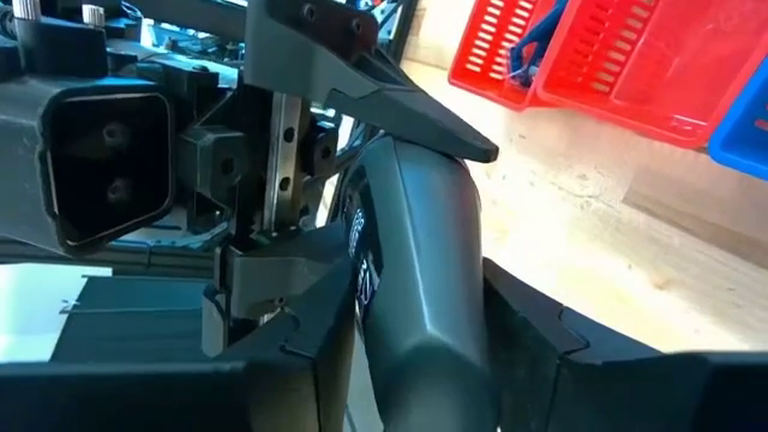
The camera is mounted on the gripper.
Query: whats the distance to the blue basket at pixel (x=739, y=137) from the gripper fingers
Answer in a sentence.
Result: The distance separating the blue basket at pixel (x=739, y=137) from the fingertips is 6.2 inches.
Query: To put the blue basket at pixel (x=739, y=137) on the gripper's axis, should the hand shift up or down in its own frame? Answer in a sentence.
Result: For pointing at the blue basket at pixel (x=739, y=137), the required vertical shift in the end effector's frame is up.
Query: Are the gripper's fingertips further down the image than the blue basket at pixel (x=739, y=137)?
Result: Yes.
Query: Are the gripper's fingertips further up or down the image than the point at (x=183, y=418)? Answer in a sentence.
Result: In the image, the gripper's fingertips appear further up.
